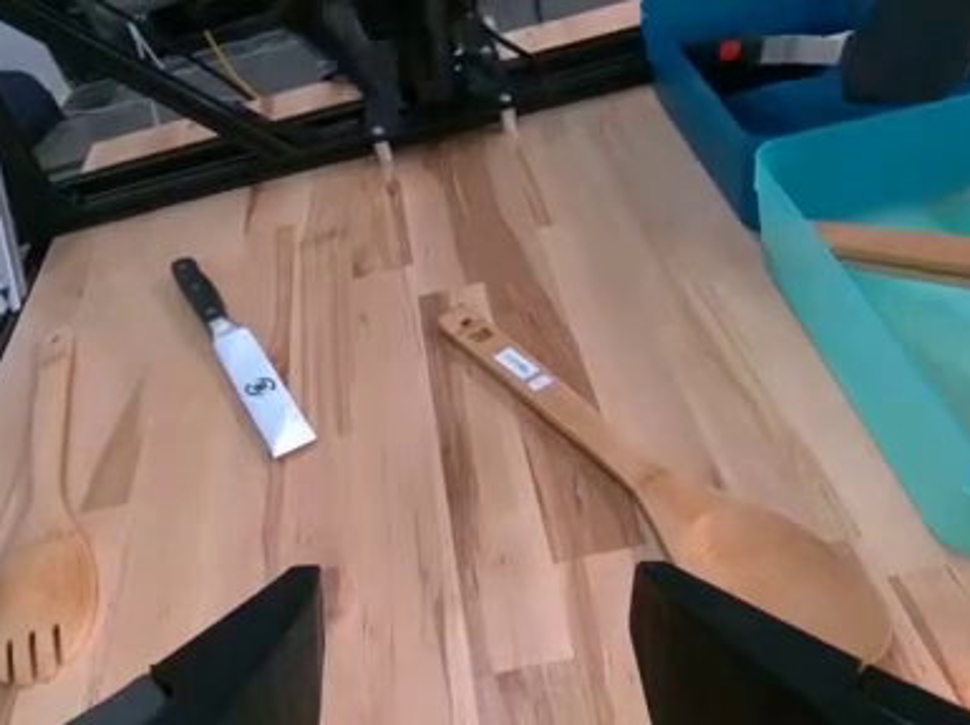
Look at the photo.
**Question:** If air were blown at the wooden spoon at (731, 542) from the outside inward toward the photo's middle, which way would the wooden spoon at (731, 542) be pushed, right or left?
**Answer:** Left.

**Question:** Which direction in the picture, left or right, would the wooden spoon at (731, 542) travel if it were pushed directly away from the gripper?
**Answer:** Right.

